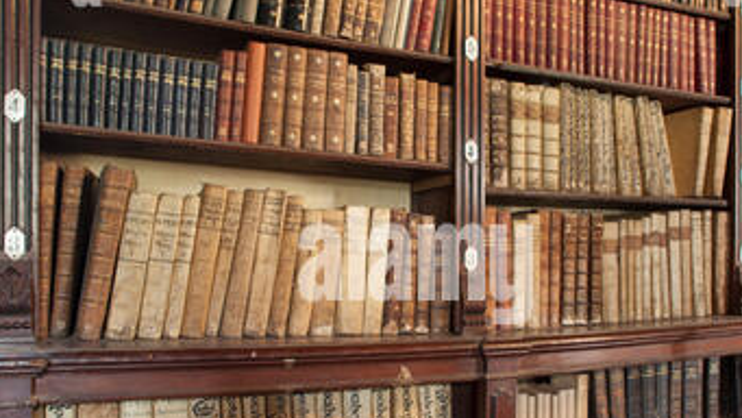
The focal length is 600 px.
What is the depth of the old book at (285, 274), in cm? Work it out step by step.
Edges: (297, 196), (276, 337)
Real size ≈ 31.2 cm
Size in pixels = √((297 − 276)² + (337 − 196)²) = 143 px
Distance from the camera = focal length × real size / size in pixels = 600 × 31.2 / 143 = 130.9 cm
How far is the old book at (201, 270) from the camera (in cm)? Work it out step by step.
Edges: (215, 184), (193, 338)
Real size ≈ 32.3 cm
Size in pixels = √((215 − 193)² + (338 − 184)²) = 156 px
Distance from the camera = focal length × real size / size in pixels = 600 × 32.3 / 156 = 124.2 cm
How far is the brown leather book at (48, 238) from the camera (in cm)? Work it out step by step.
Edges: (49, 159), (45, 337)
Real size ≈ 34.4 cm
Size in pixels = √((49 − 45)² + (337 − 159)²) = 178 px
Distance from the camera = focal length × real size / size in pixels = 600 × 34.4 / 178 = 116.0 cm
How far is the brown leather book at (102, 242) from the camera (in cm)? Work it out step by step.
Edges: (121, 166), (86, 340)
Real size ≈ 34.8 cm
Size in pixels = √((121 − 86)² + (340 − 166)²) = 177 px
Distance from the camera = focal length × real size / size in pixels = 600 × 34.8 / 177 = 118.0 cm
